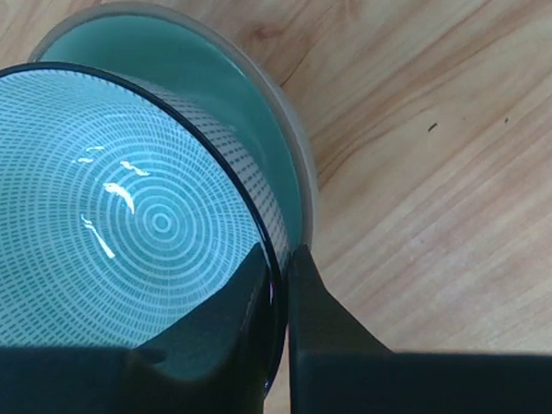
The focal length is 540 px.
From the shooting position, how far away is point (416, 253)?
20.9 centimetres

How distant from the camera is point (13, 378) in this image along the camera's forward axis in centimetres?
3.4

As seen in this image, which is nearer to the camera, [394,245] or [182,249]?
[182,249]

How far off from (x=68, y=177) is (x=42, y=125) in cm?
2.1

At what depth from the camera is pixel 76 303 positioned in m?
0.180

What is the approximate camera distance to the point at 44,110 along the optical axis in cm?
15.3

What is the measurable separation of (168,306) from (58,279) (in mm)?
36

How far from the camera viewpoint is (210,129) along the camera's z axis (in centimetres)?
12.3

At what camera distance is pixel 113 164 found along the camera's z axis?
6.78 inches

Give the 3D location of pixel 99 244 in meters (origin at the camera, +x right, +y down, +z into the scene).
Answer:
(-0.058, 0.012, 0.183)

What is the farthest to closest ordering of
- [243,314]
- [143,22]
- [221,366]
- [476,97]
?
[476,97] > [143,22] > [243,314] > [221,366]

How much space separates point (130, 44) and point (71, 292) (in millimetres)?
81

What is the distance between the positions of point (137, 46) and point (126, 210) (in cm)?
5.2

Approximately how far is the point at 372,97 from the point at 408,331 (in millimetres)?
96

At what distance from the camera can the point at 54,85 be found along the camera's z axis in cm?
14.2

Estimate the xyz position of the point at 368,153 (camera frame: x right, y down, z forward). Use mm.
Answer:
(35, -21, 205)

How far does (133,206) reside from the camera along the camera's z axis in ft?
0.585

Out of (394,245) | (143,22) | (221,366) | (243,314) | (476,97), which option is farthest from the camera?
(394,245)

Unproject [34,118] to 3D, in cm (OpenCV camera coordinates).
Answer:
(-6.7, -2.5, 15.5)

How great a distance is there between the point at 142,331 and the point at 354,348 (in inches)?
4.64

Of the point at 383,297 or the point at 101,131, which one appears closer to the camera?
the point at 101,131

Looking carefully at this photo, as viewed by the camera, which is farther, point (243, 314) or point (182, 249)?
point (182, 249)

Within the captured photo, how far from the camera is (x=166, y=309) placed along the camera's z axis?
17.9cm
